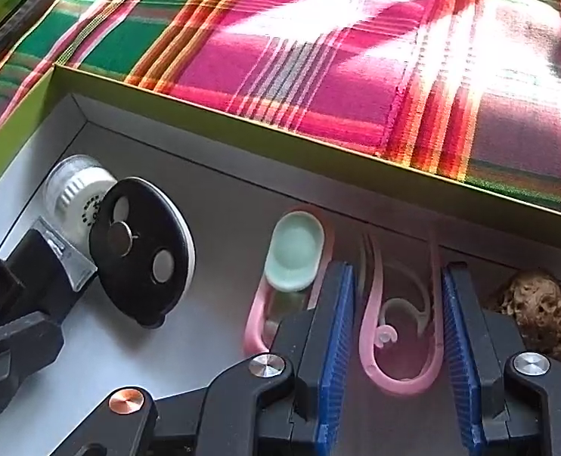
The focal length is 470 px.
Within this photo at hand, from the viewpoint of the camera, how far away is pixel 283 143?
0.133 m

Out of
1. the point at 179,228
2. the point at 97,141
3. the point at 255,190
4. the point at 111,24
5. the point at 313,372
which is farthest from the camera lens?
the point at 111,24

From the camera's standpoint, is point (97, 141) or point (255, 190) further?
point (97, 141)

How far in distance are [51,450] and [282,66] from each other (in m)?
0.178

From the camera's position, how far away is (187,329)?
0.146m

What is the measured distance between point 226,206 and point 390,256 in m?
0.059

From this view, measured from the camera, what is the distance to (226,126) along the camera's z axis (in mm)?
141

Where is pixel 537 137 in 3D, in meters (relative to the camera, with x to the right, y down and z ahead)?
(0.096, -0.033, 0.154)

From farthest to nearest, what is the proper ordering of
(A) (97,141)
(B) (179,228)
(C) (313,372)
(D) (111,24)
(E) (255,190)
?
(D) (111,24) > (A) (97,141) > (E) (255,190) > (B) (179,228) > (C) (313,372)

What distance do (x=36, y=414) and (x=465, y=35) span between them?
0.235 meters

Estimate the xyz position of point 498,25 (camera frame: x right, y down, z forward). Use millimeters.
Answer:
(100, -94, 185)

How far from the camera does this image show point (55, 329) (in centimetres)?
13.5

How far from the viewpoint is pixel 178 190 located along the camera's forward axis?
0.556ft

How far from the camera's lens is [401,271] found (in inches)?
5.28

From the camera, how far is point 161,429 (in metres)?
0.077

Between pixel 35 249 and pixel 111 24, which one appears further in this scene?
pixel 111 24

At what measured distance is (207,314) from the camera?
14.6cm

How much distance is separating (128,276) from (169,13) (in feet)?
0.517

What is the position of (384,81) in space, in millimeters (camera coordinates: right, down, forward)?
(42, -60, 180)

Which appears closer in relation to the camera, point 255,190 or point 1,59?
point 255,190

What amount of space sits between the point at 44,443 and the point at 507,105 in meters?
0.215

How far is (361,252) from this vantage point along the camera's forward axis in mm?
143

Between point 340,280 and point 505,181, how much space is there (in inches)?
3.06
